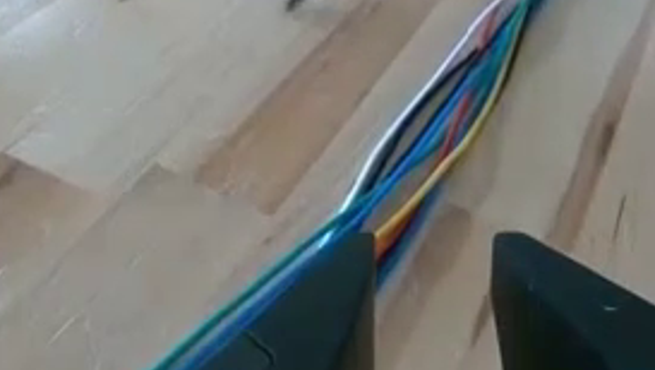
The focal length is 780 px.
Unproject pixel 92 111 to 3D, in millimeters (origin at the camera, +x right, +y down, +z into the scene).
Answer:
(-79, -25, 265)

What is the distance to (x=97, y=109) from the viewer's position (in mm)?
266

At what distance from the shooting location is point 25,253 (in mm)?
222

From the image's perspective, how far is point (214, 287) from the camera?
21.9 centimetres

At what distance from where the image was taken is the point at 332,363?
0.223ft

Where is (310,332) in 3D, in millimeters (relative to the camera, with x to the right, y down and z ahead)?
(-1, 14, 74)

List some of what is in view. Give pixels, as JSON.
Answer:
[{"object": "cables", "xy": [437, 116]}]

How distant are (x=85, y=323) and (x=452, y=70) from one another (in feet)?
0.540

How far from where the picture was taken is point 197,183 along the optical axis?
0.246 m

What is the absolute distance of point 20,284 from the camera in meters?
0.214

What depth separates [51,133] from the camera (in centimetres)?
25.7

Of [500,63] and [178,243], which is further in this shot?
[500,63]

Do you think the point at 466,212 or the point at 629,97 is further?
the point at 629,97

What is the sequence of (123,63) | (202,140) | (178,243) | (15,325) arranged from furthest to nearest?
(123,63) → (202,140) → (178,243) → (15,325)

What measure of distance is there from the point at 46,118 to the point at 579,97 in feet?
0.636

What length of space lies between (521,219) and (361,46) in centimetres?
10.1

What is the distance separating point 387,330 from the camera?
0.214 m

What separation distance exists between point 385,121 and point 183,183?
75 millimetres
